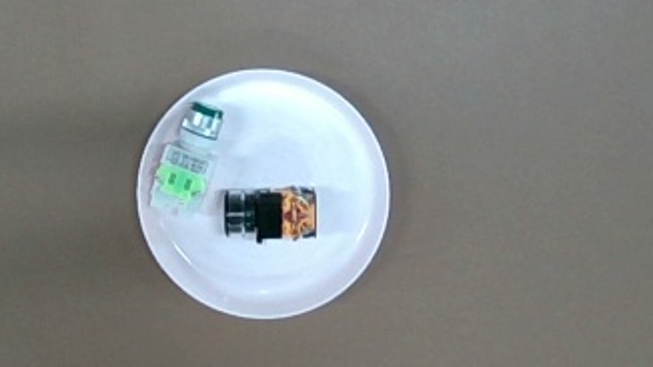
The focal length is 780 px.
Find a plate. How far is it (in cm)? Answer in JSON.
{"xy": [291, 133], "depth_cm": 57.4}
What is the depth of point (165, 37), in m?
0.572
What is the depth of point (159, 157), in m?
0.571
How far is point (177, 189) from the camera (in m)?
0.555
